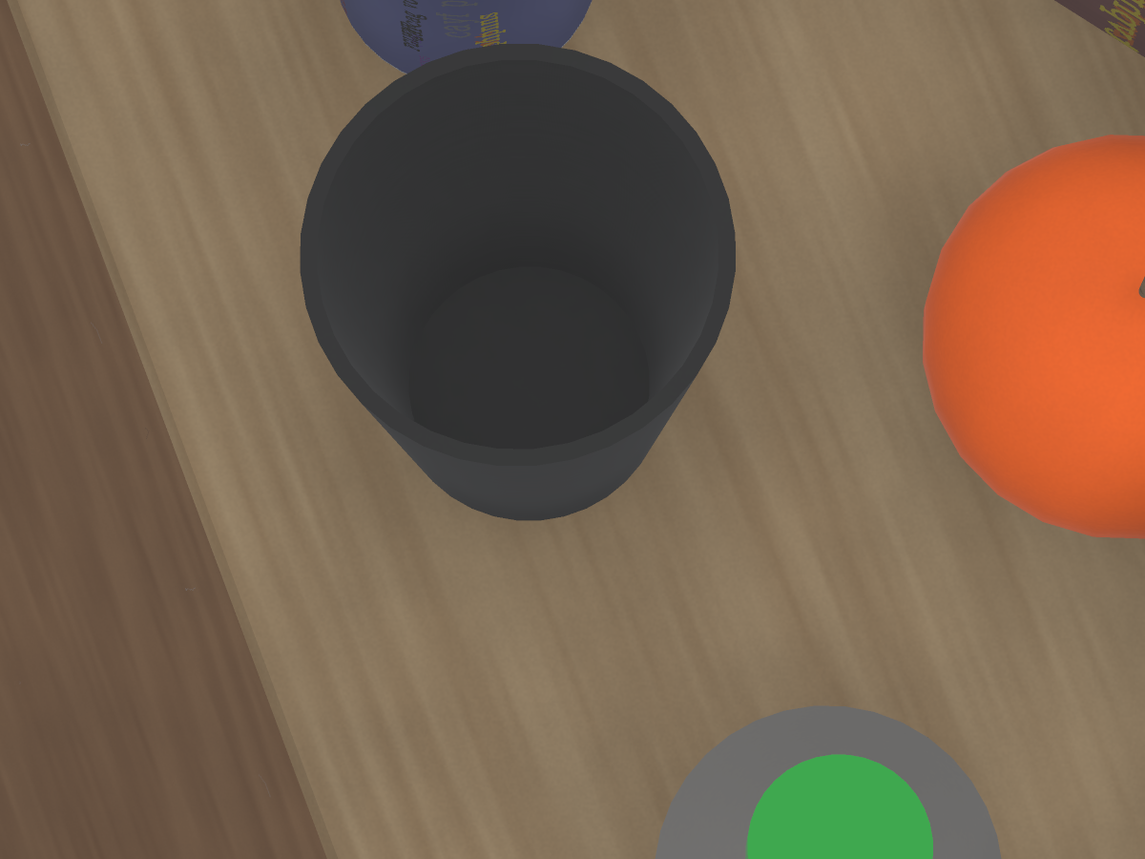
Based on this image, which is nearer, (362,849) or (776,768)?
(776,768)

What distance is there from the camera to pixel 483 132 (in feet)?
2.750

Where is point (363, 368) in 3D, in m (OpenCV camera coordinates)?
(-0.038, -0.011, 0.829)

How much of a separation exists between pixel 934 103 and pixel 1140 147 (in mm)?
71

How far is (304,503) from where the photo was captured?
0.900m

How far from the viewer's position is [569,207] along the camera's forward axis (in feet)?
2.862

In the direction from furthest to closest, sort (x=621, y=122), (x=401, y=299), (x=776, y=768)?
(x=401, y=299)
(x=621, y=122)
(x=776, y=768)

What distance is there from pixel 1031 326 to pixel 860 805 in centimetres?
12.9

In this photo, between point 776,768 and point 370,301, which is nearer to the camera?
point 776,768

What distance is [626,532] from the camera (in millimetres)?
899

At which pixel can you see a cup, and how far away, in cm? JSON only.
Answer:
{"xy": [519, 271], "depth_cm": 90.6}

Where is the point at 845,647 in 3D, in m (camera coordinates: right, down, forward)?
(0.053, 0.042, 0.893)

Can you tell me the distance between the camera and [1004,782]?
887 millimetres

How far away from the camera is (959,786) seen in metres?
0.783

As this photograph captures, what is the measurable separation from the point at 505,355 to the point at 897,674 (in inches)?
3.88

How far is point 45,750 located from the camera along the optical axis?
1742 mm

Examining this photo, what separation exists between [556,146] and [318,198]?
60mm

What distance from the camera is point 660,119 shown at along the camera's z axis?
808 millimetres
